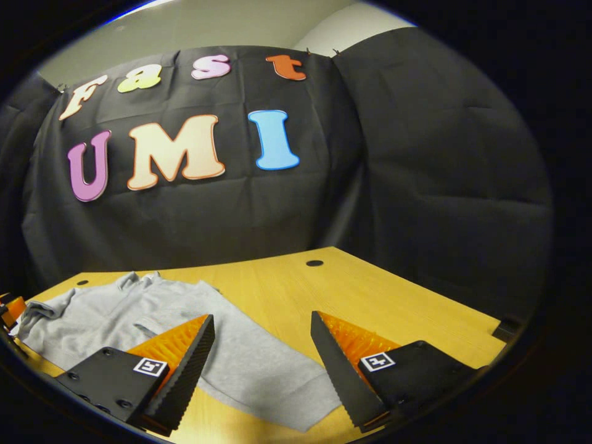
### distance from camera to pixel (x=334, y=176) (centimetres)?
78.3 centimetres

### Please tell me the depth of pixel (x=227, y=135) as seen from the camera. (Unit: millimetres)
648 millimetres

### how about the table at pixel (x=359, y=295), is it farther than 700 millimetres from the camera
no

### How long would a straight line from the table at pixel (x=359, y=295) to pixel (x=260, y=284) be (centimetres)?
25.2 centimetres

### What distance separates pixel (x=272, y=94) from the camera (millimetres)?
690 millimetres

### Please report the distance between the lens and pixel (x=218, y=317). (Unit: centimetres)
31.5 centimetres

